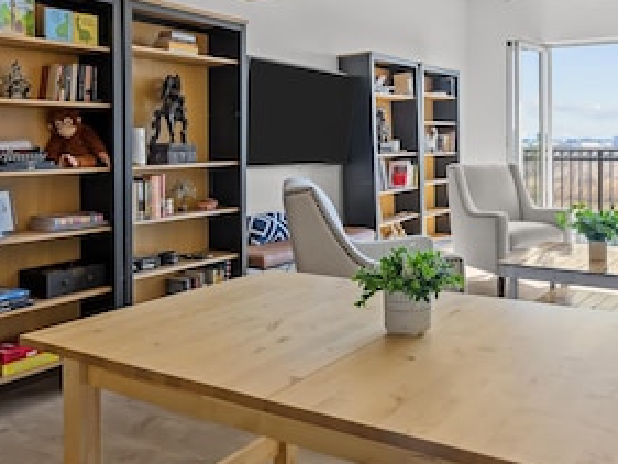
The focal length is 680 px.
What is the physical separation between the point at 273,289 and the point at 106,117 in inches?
70.0

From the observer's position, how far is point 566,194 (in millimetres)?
7304

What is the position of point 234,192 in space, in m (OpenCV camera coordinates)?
(-0.43, -0.26, 4.23)

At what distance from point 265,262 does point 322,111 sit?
4.58ft

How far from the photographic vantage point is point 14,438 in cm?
302

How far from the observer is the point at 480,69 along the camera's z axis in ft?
24.1

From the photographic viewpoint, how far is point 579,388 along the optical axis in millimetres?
1251

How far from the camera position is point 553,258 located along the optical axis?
13.4 feet

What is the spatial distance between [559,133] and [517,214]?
1.87 metres

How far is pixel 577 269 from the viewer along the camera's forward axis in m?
3.70

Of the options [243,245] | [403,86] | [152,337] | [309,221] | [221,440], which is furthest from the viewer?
[403,86]

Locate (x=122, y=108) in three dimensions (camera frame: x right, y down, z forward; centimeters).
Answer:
(-91, -63, 348)

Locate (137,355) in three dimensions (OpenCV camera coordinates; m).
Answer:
(-0.36, 0.26, 1.60)

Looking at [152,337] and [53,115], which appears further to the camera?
[53,115]

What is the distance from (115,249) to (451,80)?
14.5 ft

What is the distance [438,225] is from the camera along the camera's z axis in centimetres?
672

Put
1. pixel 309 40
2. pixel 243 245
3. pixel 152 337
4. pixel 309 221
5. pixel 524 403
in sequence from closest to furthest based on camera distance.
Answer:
pixel 524 403, pixel 152 337, pixel 309 221, pixel 243 245, pixel 309 40

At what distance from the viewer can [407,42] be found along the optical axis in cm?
642

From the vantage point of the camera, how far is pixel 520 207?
588 centimetres

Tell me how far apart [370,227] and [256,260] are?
51.9 inches

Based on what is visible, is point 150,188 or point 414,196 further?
point 414,196

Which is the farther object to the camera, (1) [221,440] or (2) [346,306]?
(1) [221,440]

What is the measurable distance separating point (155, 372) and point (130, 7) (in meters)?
2.50
